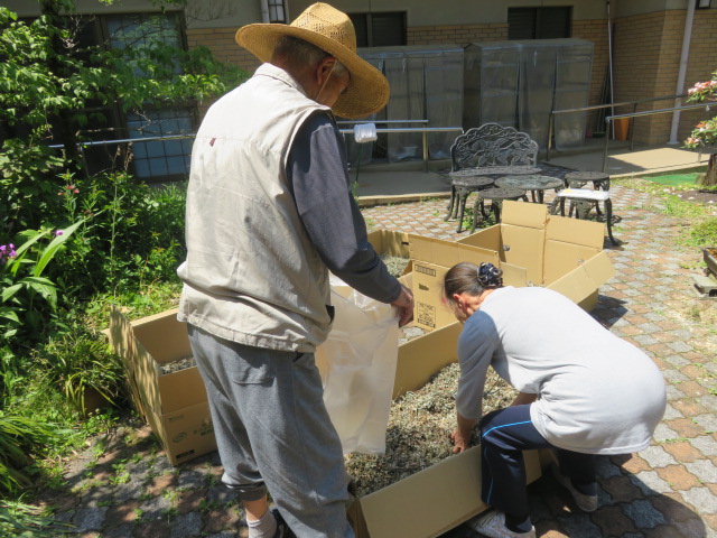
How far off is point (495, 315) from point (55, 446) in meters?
2.25

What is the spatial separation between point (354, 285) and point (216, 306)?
0.38m

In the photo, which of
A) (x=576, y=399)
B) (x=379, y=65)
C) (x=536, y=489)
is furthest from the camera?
(x=379, y=65)

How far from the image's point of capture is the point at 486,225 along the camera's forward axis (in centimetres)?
578

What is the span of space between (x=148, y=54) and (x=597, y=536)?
182 inches

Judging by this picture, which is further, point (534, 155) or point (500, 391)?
point (534, 155)

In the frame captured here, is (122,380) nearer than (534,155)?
Yes

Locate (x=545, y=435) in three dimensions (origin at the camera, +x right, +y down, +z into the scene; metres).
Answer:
(0.63, 0.56, 1.78)

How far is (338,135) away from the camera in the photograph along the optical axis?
1.32m

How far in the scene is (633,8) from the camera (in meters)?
9.72

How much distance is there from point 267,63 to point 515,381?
132cm

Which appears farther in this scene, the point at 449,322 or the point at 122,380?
the point at 449,322

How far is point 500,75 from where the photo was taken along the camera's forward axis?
29.3 ft

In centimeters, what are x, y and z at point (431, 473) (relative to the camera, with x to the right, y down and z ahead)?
(27, 74, 191)

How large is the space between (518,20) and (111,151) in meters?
7.68

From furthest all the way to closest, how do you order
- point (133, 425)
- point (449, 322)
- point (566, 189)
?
point (566, 189), point (449, 322), point (133, 425)

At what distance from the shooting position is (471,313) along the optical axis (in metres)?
2.04

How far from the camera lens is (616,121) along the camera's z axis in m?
10.4

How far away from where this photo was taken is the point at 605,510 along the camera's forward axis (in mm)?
2125

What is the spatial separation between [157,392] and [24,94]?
257 cm

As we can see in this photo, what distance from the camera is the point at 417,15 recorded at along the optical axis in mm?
9164

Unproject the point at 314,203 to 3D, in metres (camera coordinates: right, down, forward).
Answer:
(-0.11, -0.16, 1.27)

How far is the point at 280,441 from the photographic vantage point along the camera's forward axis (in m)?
1.44
